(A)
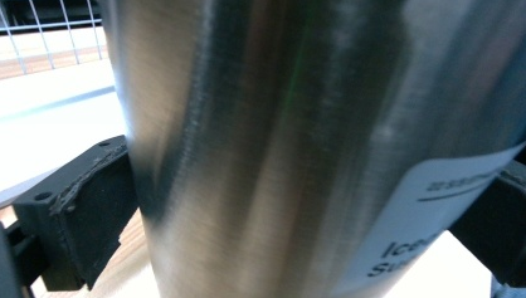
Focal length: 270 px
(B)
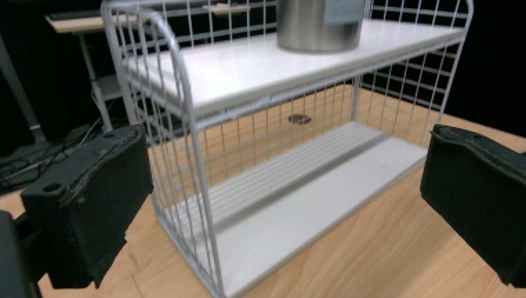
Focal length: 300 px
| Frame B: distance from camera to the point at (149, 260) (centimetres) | 33 |
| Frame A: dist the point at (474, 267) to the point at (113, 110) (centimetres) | 30 |
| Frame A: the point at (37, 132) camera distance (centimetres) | 20 |
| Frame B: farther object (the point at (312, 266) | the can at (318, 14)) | point at (312, 266) |
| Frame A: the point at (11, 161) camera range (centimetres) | 18 |
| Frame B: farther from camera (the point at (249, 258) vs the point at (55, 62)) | point at (55, 62) |
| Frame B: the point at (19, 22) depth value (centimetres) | 159 |
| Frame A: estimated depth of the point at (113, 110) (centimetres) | 24 |
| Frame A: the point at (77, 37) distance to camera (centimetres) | 41 |
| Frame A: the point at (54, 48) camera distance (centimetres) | 37 |
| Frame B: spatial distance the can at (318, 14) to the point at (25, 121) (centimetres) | 216 |
